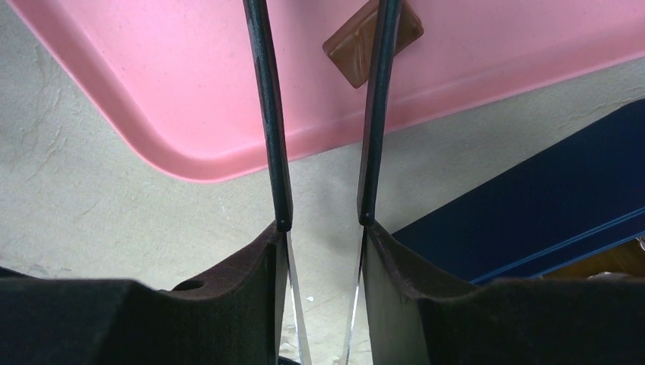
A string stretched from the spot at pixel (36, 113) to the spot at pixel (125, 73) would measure 5.7cm.
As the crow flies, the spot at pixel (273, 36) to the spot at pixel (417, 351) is 12.4cm.
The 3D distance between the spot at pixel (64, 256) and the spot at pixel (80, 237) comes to 2.8cm.
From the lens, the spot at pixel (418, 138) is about 16.5cm away.
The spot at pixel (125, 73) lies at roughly 14.4cm from the camera.
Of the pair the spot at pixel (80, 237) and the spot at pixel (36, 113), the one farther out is the spot at pixel (80, 237).
